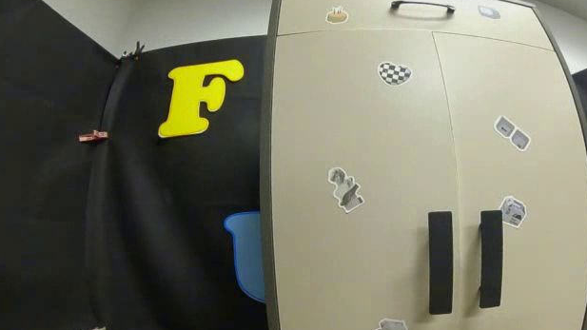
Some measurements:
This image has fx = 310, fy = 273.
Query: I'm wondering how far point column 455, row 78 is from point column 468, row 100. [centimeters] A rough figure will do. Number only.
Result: 5
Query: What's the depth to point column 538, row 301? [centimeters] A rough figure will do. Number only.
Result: 28
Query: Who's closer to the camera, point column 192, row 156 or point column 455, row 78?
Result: point column 455, row 78
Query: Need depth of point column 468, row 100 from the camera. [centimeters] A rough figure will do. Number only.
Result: 38
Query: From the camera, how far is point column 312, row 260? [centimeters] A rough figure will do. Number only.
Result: 37
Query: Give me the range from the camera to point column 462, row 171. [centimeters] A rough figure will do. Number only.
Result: 36
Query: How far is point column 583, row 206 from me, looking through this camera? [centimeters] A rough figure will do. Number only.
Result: 30
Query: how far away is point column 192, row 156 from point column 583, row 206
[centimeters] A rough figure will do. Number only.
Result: 101
